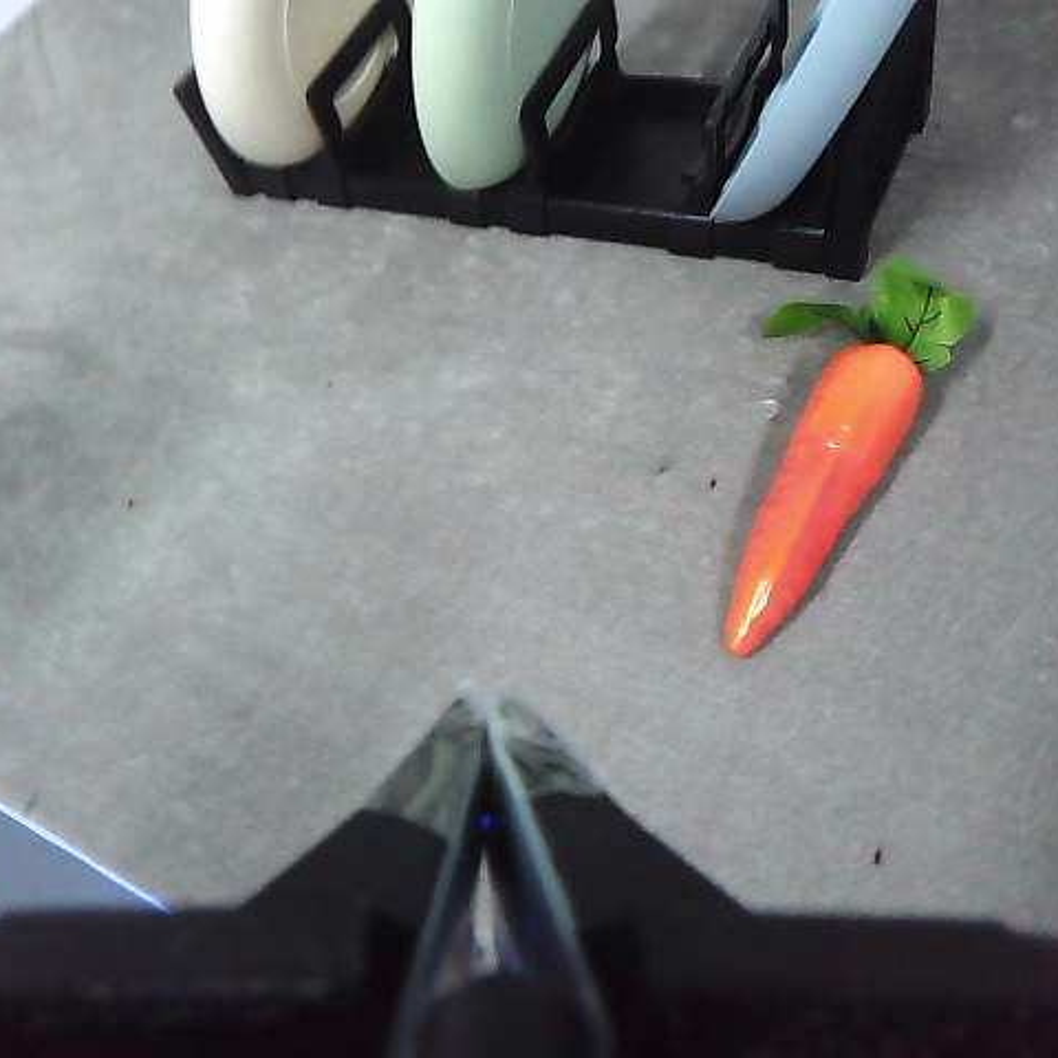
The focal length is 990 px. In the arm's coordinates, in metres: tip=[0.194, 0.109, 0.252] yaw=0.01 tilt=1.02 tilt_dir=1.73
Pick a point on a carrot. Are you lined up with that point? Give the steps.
Carrot: pixel (858, 417)
Where the gripper would land if it went straight down: (647, 1042)
Offset right in the image: about 0.105 m
Offset up in the image: about 0.208 m
Image right, in the arm's axes = (cos(yaw), sin(yaw)) = (cos(0.01), sin(0.01)) = (1.000, 0.010)
Image up, in the arm's axes = (-sin(yaw), cos(yaw)) = (-0.010, 1.000)
Move = offset right * image right + offset up * image up = 0.105 * (1.000, 0.010) + 0.208 * (-0.010, 1.000) = (0.103, 0.209) m
New position = tip + move = (0.194, 0.109) + (0.103, 0.209) = (0.297, 0.318) m
Length of the move = sqrt(0.103^2 + 0.209^2) = 0.233 m
Lined up (within 0.02 m)? 0.233 >= 0.02, so no
